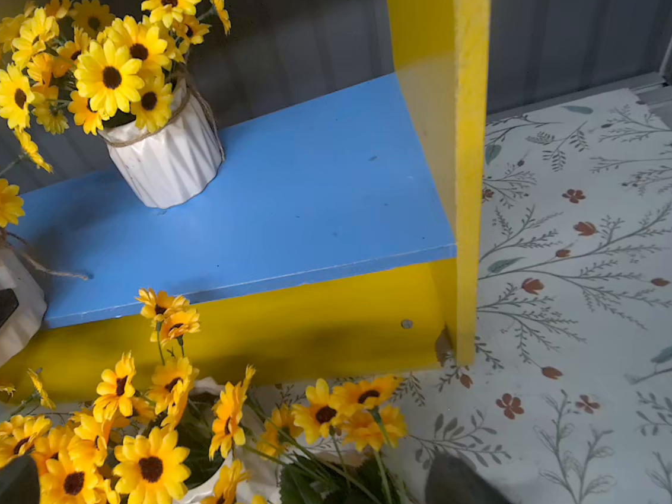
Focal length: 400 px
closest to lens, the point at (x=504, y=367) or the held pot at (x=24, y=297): held pot at (x=24, y=297)
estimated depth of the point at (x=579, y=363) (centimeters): 35.0
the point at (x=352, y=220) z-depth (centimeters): 28.6
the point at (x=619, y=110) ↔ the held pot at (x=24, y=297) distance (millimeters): 605
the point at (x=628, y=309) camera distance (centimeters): 37.0
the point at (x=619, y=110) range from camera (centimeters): 50.6
